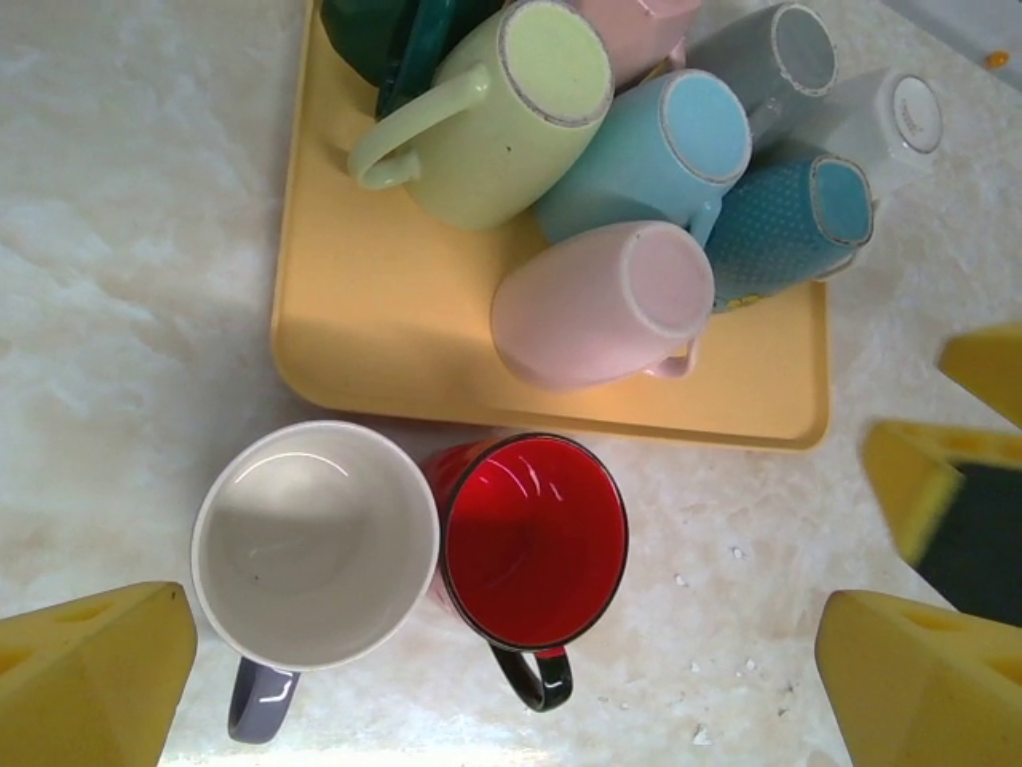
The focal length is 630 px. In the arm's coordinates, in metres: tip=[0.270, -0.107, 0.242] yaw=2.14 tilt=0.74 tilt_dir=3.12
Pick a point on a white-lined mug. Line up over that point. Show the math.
White-lined mug: pixel (315, 545)
Where the gripper would land: (283, 521)
Gap right in the image ≈ 0.015 m
Gap up in the image ≈ -0.011 m
Image right, in the arm's axes = (cos(yaw), sin(yaw)) = (cos(2.14), sin(2.14)) = (-0.539, 0.842)
Image up, in the arm's axes = (-sin(yaw), cos(yaw)) = (-0.842, -0.539)
Move = gap right × image right + gap up × image up = 0.015 × (-0.539, 0.842) + (-0.011) × (-0.842, -0.539) = (0.001, 0.019) m
Target = tip + move = (0.270, -0.107) + (0.001, 0.019) = (0.271, -0.088) m
Length of the move = √(0.001² + 0.019²) = 0.019 m
Lined up before the move (within 0.02 m)? 0.019 < 0.02, so yes
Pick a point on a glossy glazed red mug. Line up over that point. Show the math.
Glossy glazed red mug: pixel (530, 545)
Where the gripper would land: (283, 521)
Gap right in the image ≈ 0.122 m
Gap up in the image ≈ -0.013 m
Image right, in the arm's axes = (cos(yaw), sin(yaw)) = (cos(2.14), sin(2.14)) = (-0.539, 0.842)
Image up, in the arm's axes = (-sin(yaw), cos(yaw)) = (-0.842, -0.539)
Move = gap right × image right + gap up × image up = 0.122 × (-0.539, 0.842) + (-0.013) × (-0.842, -0.539) = (-0.055, 0.110) m
Target = tip + move = (0.270, -0.107) + (-0.055, 0.110) = (0.215, 0.003) m
Length of the move = √((-0.055)² + 0.110²) = 0.123 m
Lined up before the move (within 0.02 m)? 0.123 ≥ 0.02, so no
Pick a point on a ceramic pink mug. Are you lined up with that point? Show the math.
Ceramic pink mug: pixel (606, 306)
Where the gripper would land: (283, 521)
Gap right in the image ≈ 0.115 m
Gap up in the image ≈ 0.096 m
Image right, in the arm's axes = (cos(yaw), sin(yaw)) = (cos(2.14), sin(2.14)) = (-0.539, 0.842)
Image up, in the arm's axes = (-sin(yaw), cos(yaw)) = (-0.842, -0.539)
Move = gap right × image right + gap up × image up = 0.115 × (-0.539, 0.842) + 0.096 × (-0.842, -0.539) = (-0.143, 0.045) m
Target = tip + move = (0.270, -0.107) + (-0.143, 0.045) = (0.127, -0.062) m
Length of the move = √((-0.143)² + 0.045²) = 0.150 m
Lined up (within 0.02 m)? 0.150 ≥ 0.02, so no
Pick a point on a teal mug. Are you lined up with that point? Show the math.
Teal mug: pixel (791, 224)
Where the gripper would land: (283, 521)
Gap right in the image ≈ 0.236 m
Gap up in the image ≈ 0.157 m
Image right, in the arm's axes = (cos(yaw), sin(yaw)) = (cos(2.14), sin(2.14)) = (-0.539, 0.842)
Image up, in the arm's axes = (-sin(yaw), cos(yaw)) = (-0.842, -0.539)
Move = gap right × image right + gap up × image up = 0.236 × (-0.539, 0.842) + 0.157 × (-0.842, -0.539) = (-0.259, 0.114) m
Target = tip + move = (0.270, -0.107) + (-0.259, 0.114) = (0.011, 0.007) m
Length of the move = √((-0.259)² + 0.114²) = 0.283 m
Lined up (within 0.02 m)? 0.283 ≥ 0.02, so no
